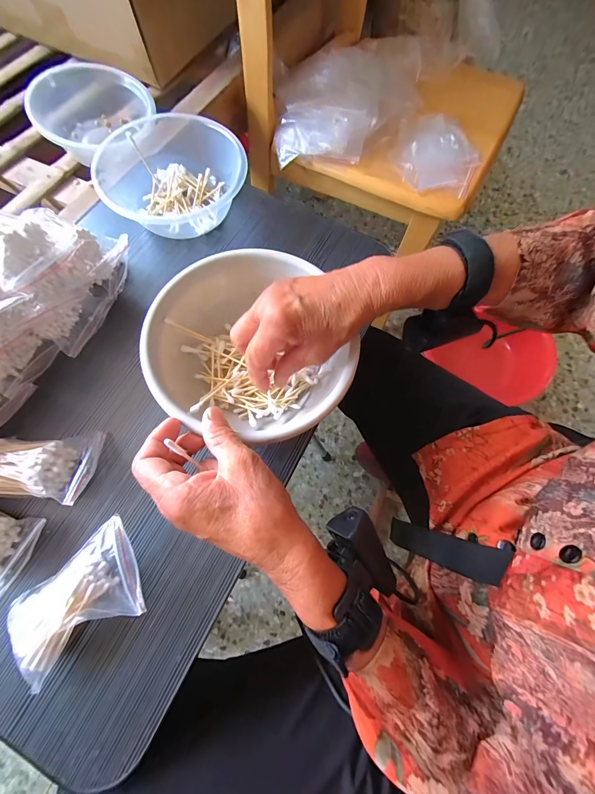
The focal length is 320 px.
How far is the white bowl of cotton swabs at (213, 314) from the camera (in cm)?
31.2
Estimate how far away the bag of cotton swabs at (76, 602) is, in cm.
25.5
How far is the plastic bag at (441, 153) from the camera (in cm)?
57.1
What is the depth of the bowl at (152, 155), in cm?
39.7
